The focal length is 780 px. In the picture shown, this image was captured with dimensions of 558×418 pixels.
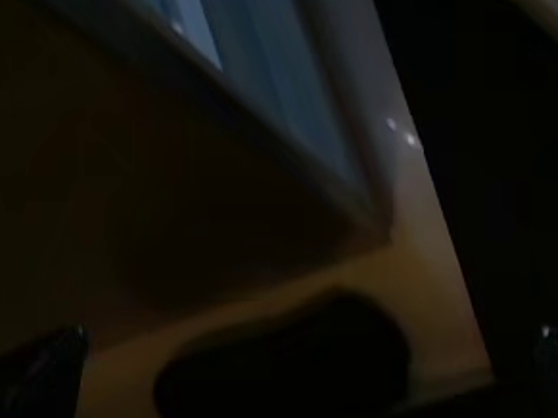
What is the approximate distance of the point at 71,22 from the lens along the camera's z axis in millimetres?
182

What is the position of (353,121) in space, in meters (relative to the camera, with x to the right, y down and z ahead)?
(0.062, -0.071, 0.655)

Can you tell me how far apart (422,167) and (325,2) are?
0.161m

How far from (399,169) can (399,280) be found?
0.298 ft

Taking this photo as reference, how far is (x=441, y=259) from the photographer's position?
0.626 m

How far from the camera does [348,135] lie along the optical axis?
637 mm

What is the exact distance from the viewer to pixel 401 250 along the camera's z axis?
2.089ft

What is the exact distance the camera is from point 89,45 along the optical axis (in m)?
0.193

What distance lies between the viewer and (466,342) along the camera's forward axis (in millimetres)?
612

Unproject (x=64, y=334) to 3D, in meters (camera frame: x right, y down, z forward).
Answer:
(-0.029, 0.017, 0.106)

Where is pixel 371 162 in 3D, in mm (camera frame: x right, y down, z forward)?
(75, -38, 646)

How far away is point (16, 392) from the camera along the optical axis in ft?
0.282

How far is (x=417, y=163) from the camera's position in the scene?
25.25 inches

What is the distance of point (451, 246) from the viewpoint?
62.5 cm
